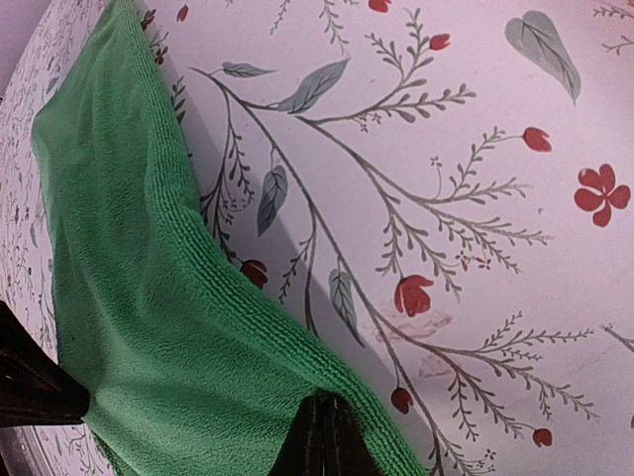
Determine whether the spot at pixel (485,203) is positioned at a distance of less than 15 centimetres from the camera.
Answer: yes
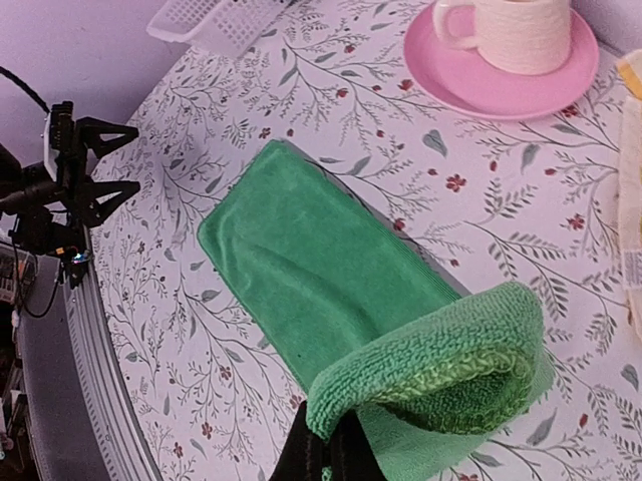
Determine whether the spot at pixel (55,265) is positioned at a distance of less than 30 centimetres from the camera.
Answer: no
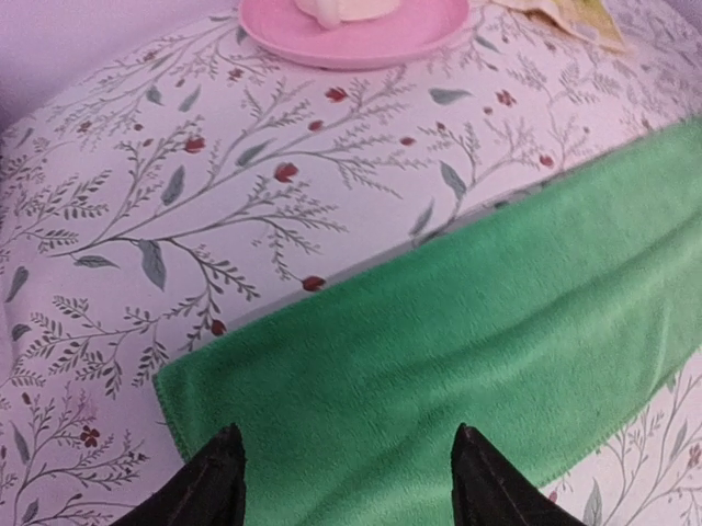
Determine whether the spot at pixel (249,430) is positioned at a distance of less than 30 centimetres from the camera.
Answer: yes
